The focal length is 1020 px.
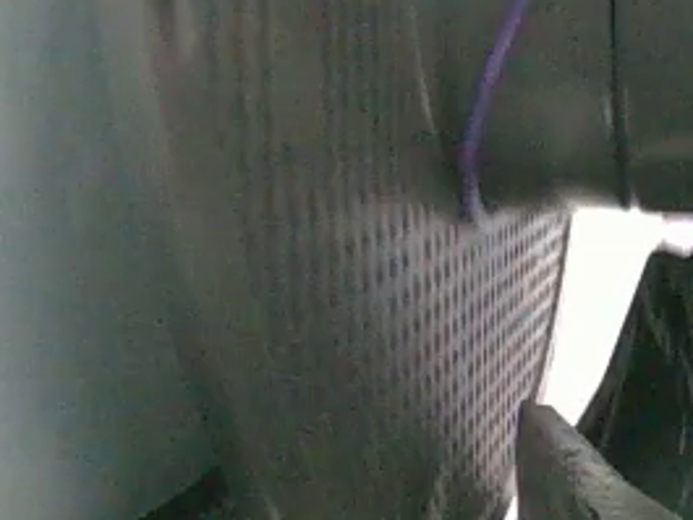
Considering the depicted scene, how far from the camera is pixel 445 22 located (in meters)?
0.147

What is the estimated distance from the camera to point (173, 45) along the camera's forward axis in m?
0.087

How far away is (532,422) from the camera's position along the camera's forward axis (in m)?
0.134

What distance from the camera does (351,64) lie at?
0.122 meters
